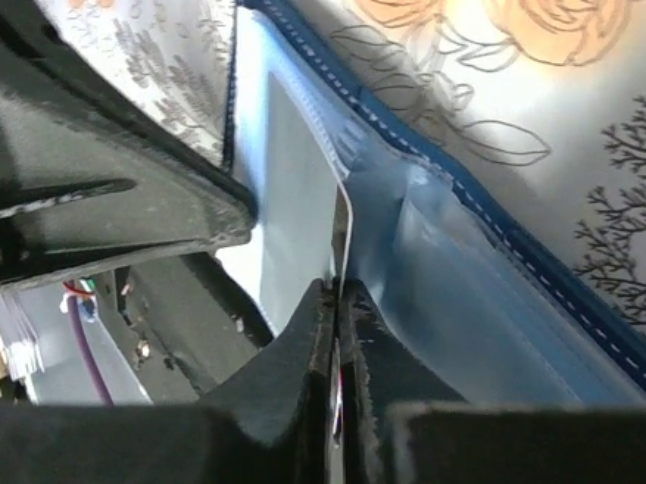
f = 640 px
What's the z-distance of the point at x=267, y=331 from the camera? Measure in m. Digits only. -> 0.233
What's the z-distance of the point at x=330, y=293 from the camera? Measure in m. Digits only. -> 0.135
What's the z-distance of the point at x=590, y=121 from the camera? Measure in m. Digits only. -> 0.104
